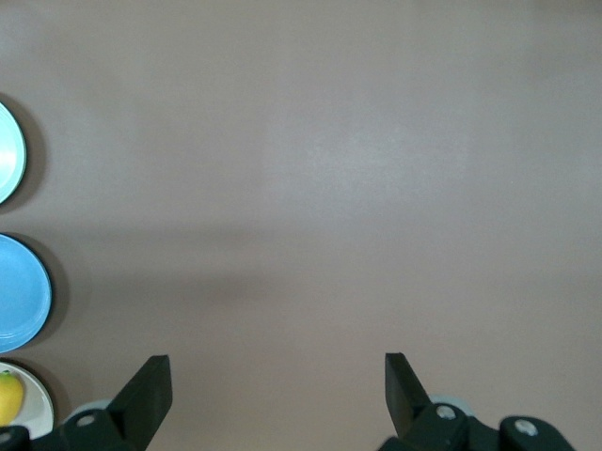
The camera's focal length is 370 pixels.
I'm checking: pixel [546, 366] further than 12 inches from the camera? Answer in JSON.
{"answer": true}
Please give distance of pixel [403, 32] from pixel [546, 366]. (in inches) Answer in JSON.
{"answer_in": 24.4}
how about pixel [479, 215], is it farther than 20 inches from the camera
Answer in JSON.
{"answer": true}
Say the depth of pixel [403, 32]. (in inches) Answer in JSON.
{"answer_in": 22.6}
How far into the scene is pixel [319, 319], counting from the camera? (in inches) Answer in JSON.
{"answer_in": 24.2}
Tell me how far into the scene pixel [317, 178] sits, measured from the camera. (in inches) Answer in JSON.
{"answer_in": 23.3}
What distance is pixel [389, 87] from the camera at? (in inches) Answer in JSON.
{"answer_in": 22.9}
